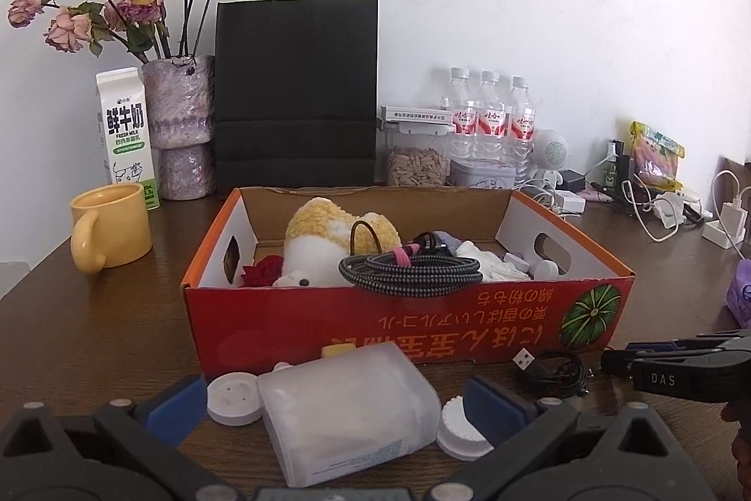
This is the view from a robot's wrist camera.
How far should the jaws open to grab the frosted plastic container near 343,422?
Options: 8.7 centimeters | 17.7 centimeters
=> 8.7 centimeters
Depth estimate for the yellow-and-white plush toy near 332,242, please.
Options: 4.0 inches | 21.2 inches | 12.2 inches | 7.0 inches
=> 12.2 inches
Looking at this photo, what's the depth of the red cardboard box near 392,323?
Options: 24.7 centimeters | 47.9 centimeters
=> 24.7 centimeters
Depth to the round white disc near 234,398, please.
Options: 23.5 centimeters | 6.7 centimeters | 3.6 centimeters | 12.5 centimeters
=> 23.5 centimeters
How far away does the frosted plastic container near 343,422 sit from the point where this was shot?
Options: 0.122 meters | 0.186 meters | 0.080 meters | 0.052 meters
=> 0.186 meters
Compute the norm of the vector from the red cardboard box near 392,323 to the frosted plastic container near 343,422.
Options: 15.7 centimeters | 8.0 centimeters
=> 8.0 centimeters
